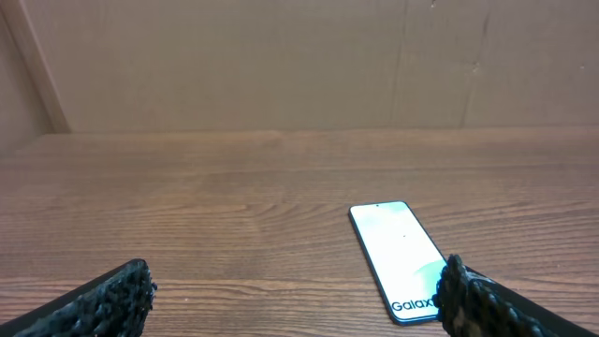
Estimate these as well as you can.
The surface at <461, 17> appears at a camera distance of 20.3 in.
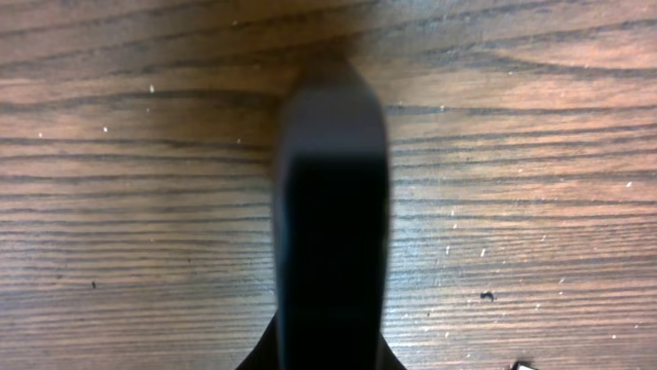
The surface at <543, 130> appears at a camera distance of 3.8 in.
